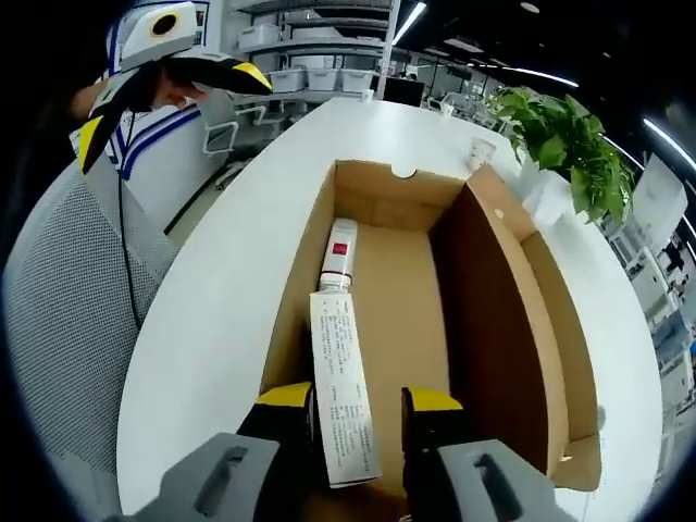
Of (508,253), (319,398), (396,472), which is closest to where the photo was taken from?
(319,398)

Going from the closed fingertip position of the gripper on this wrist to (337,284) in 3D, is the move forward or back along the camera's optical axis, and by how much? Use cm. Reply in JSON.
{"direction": "forward", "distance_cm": 6.9}

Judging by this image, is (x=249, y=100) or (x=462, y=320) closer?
(x=462, y=320)

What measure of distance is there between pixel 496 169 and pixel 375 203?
1.824ft

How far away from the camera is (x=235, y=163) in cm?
164.8

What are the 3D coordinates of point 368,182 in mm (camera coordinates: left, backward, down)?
(-10, -240, -109)

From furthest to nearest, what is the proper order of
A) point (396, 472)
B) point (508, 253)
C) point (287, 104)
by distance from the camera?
1. point (287, 104)
2. point (508, 253)
3. point (396, 472)

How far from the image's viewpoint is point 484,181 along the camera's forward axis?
0.750 feet

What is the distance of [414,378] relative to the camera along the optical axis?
17.9cm

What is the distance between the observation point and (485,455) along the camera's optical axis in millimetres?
46

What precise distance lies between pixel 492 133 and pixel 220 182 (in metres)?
2.096

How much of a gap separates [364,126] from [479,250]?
62.9cm

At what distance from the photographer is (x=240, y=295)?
0.211m

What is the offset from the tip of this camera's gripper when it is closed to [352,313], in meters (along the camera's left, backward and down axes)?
(0.015, -0.013, -0.034)

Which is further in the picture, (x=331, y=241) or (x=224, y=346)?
(x=331, y=241)

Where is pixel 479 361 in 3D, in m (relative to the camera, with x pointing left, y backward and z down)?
(-0.099, -0.163, 0.068)

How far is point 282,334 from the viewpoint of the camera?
0.117 meters

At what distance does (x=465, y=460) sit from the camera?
46 mm

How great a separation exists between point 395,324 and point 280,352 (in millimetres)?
123

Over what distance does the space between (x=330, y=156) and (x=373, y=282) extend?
13.08 inches

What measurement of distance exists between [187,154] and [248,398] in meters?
1.962

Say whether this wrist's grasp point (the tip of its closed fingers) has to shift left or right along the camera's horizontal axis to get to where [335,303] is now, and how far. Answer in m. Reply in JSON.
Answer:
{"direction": "left", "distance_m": 0.026}

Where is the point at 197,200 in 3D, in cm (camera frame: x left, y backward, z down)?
(137.2, -151.1, -67.1)

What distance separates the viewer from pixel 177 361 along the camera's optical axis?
156 millimetres

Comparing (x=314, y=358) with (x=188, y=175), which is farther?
(x=188, y=175)

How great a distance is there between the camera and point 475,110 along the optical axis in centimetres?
386.1

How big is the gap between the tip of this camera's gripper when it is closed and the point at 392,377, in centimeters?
5.9
